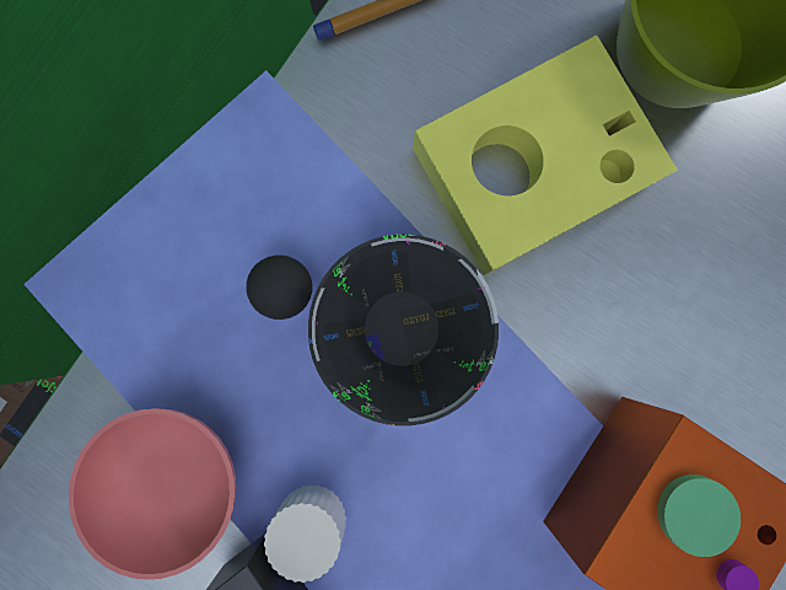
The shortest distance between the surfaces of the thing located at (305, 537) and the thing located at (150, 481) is 23 millimetres.
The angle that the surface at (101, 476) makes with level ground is 51°.
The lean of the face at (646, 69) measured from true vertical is 18°.
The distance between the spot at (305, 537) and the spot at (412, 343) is 129 millimetres.
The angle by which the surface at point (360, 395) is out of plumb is 28°.
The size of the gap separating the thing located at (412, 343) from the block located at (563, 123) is 20 millimetres.
